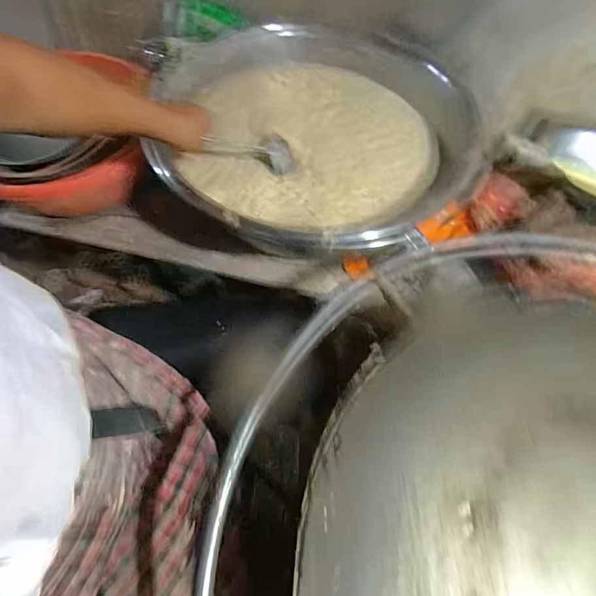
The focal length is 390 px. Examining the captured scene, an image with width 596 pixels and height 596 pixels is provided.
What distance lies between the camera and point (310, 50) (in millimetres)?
868

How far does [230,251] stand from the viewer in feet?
2.477

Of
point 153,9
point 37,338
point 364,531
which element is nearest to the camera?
point 37,338

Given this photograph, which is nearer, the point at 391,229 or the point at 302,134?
the point at 391,229

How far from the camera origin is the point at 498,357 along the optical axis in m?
0.446

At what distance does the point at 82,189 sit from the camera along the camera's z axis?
652 millimetres

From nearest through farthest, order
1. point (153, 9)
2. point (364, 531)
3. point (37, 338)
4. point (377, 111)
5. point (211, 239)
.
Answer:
point (37, 338), point (364, 531), point (211, 239), point (377, 111), point (153, 9)

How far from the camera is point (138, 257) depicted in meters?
0.761

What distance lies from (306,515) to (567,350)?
35.2 centimetres

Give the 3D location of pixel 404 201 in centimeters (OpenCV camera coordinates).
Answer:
(19.2, -17.5, 70.4)

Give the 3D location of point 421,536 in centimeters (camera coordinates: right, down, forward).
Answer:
(11.1, 21.5, 35.1)

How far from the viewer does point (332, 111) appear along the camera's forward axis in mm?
825

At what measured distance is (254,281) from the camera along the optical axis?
2.436 feet

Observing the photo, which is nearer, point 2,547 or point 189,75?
point 2,547

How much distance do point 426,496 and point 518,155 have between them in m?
0.597

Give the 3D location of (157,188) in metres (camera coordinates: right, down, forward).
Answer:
(-0.255, -0.198, 0.703)

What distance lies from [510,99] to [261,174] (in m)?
0.548

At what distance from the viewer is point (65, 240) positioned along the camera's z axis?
2.500ft

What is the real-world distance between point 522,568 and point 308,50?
38.01 inches

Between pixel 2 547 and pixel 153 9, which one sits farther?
pixel 153 9

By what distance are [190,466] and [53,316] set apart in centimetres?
32.4

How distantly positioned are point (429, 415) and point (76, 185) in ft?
2.073

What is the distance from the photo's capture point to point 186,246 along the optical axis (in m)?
0.762
